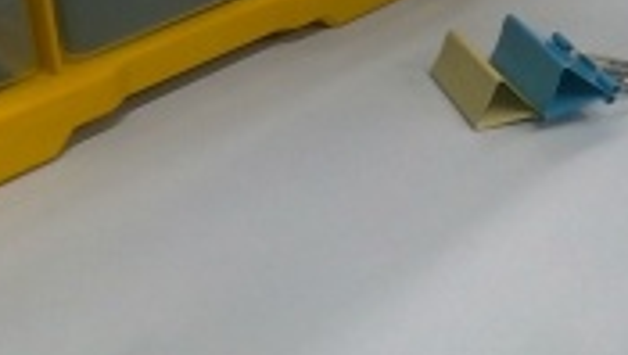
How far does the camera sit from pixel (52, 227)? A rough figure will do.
23 centimeters
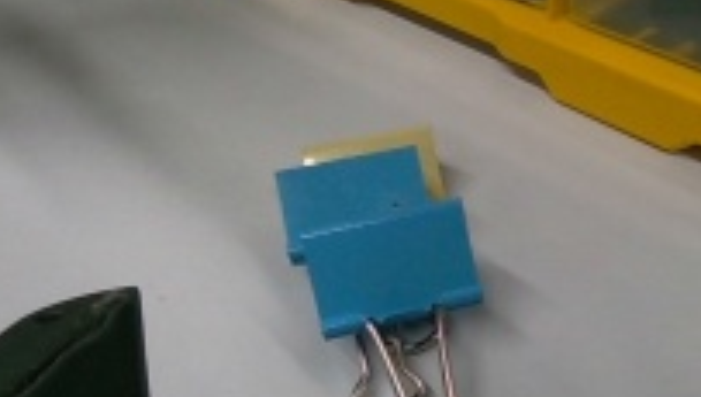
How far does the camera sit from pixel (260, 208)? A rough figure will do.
25 centimeters
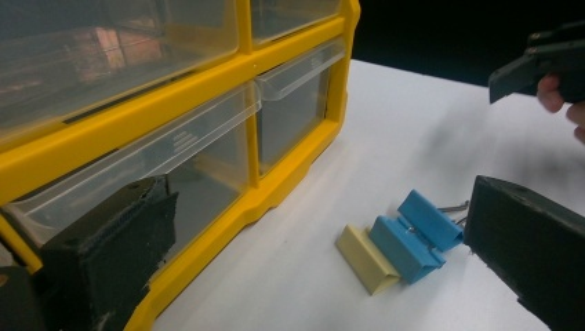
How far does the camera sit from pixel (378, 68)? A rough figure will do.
49 centimeters
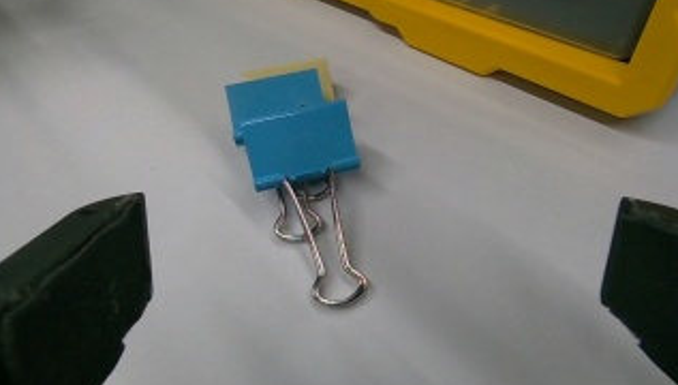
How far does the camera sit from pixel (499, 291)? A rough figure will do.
16 centimeters
